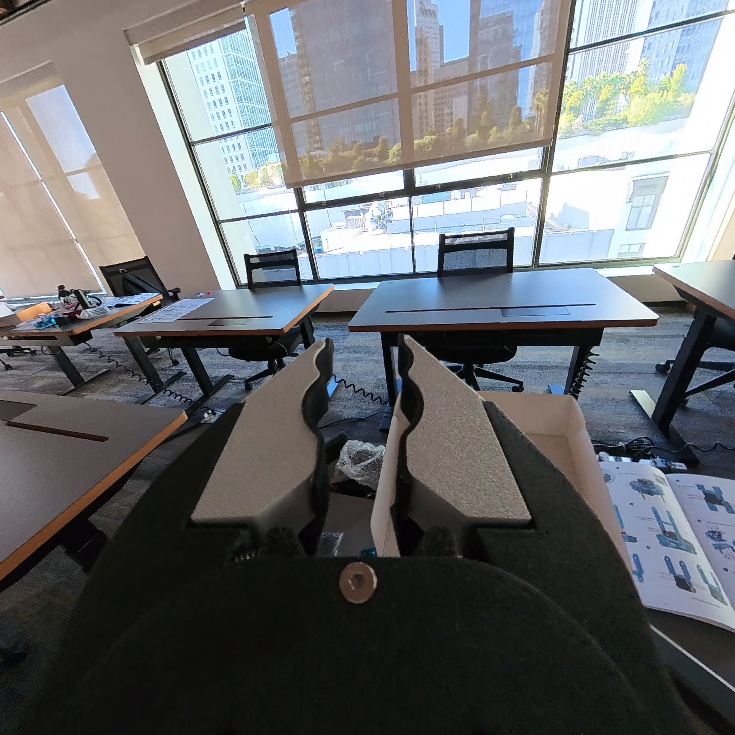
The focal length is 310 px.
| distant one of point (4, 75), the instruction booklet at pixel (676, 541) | point (4, 75) |
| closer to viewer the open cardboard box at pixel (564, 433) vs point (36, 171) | open cardboard box at pixel (564, 433) |
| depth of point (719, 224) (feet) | 7.8 |
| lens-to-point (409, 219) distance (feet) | 10.7 |
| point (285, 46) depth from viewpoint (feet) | 9.0 |
